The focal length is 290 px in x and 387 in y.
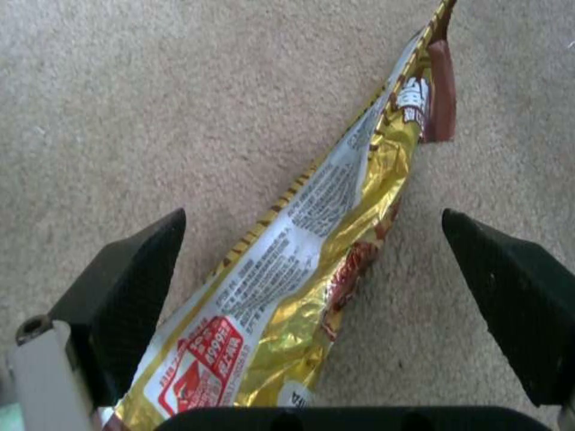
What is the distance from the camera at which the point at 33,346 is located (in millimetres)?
64

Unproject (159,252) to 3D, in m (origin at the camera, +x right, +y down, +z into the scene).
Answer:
(-0.044, 0.010, 0.101)

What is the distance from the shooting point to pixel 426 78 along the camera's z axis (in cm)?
15.4

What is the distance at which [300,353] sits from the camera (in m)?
0.116

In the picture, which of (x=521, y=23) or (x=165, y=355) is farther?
(x=521, y=23)

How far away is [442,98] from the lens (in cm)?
16.3

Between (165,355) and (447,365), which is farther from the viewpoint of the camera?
(447,365)

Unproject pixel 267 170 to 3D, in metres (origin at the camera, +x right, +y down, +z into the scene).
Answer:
(-0.011, -0.019, 0.159)

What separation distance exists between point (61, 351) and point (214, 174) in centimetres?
10.1

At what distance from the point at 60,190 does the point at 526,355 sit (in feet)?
0.652

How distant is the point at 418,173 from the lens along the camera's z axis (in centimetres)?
16.4

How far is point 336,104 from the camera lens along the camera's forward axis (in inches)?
6.63

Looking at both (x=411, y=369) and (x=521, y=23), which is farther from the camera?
(x=521, y=23)

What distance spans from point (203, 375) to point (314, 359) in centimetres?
4.3

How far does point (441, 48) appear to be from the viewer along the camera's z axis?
0.517 feet

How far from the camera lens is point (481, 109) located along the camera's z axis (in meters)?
0.175

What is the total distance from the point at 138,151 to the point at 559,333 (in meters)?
0.175
